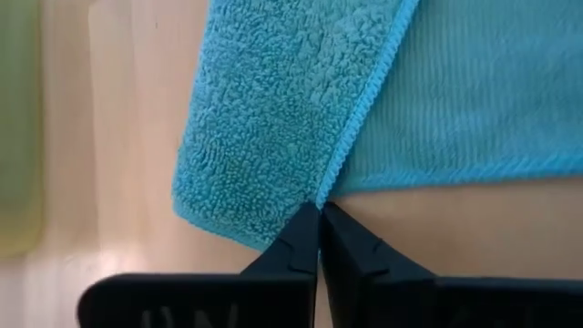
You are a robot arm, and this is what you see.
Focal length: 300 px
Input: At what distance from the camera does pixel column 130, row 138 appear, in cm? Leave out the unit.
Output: 17.2
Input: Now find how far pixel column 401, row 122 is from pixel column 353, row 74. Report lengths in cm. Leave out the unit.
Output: 2.4
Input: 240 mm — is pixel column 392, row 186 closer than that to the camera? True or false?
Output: True
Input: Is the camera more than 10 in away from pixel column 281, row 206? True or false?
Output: False
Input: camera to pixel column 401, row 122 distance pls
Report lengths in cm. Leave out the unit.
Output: 9.9
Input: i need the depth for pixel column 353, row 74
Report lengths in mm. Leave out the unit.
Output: 104
